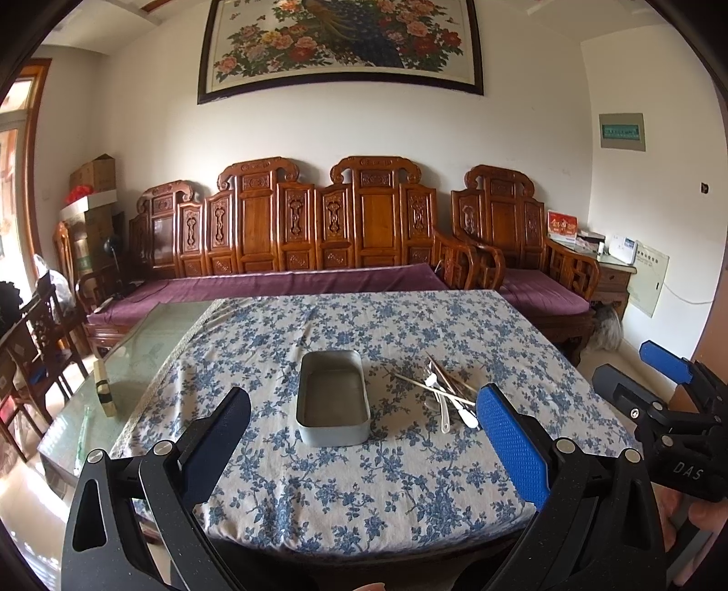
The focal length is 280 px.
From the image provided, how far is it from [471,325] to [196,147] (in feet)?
6.053

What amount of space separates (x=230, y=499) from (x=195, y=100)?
2.056m

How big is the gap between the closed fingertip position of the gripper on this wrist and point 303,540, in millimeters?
319

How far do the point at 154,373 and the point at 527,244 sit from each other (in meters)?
2.011

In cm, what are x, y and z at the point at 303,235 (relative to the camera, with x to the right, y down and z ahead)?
(-34.3, -42.5, 154.0)

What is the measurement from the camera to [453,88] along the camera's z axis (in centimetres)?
125.3

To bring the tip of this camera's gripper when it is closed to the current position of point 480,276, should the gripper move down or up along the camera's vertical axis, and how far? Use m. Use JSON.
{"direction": "up", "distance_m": 0.193}

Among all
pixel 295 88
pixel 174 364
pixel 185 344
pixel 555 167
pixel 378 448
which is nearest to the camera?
pixel 378 448

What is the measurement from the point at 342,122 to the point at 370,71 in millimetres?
389

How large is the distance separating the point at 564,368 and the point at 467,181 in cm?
132.8

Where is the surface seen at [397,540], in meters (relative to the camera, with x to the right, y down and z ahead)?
(0.046, 0.308, 0.277)

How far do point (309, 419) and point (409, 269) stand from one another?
1.188 metres

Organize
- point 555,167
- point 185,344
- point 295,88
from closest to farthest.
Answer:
point 185,344 → point 295,88 → point 555,167

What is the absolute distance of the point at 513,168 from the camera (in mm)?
1484

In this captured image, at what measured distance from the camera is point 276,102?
1.275 meters

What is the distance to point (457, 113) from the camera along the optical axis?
1345 millimetres

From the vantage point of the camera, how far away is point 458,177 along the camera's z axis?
152.5 cm

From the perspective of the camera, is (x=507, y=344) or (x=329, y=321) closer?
(x=507, y=344)

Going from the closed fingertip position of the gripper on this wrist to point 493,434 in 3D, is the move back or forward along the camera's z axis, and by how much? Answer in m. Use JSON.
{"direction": "back", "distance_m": 0.036}

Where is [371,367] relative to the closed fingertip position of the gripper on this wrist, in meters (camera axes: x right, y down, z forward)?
(0.019, 0.096, 0.492)

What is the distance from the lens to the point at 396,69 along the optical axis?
1.200m

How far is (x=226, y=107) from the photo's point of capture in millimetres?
1244

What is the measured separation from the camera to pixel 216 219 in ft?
4.876

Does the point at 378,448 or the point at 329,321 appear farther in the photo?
the point at 329,321

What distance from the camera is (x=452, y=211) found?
5.088ft

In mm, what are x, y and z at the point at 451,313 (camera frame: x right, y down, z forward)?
(276, 14, 852)

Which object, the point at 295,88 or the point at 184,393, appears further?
the point at 295,88
